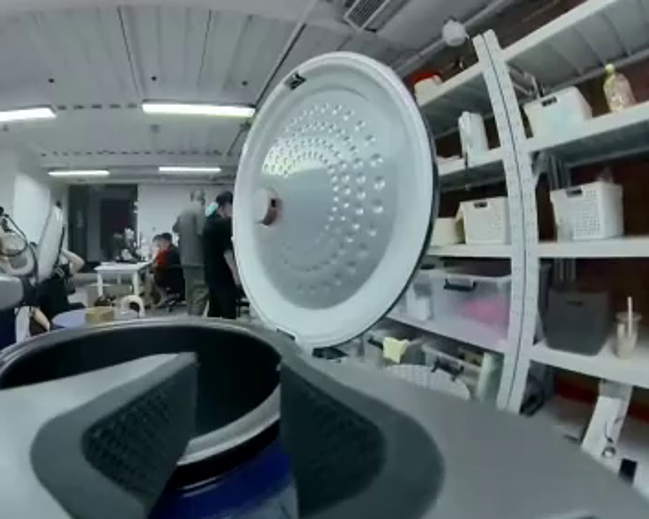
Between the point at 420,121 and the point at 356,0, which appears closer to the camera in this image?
the point at 420,121

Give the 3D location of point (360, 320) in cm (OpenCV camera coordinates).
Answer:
(2.6, 4.2, 20.1)

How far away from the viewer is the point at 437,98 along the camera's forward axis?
140.2 cm

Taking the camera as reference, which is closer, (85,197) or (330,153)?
(330,153)

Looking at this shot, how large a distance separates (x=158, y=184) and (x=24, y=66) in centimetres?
308.0

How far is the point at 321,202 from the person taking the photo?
9.89 inches

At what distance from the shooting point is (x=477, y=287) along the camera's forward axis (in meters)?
1.26

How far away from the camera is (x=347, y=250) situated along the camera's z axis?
9.03 inches

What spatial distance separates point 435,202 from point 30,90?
150.45 inches

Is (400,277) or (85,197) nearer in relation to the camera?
(400,277)

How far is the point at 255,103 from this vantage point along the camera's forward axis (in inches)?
120.97

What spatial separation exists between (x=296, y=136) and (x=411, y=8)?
6.535ft

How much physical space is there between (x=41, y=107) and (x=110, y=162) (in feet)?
8.56

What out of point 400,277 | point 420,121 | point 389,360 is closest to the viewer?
point 420,121

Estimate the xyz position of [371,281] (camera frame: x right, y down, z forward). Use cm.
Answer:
(3.4, 1.6, 20.7)

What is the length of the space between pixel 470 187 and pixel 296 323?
2.06 meters

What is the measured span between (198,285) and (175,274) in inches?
62.19

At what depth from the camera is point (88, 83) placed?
180.2 centimetres

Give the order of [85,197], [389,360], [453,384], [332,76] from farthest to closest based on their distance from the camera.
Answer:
[85,197] > [389,360] > [453,384] > [332,76]

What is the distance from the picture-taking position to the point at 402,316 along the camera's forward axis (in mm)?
1754

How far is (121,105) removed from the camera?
2.40 m

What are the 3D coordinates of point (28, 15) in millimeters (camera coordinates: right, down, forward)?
(-2015, -1789, 754)

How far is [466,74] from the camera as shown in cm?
118.8
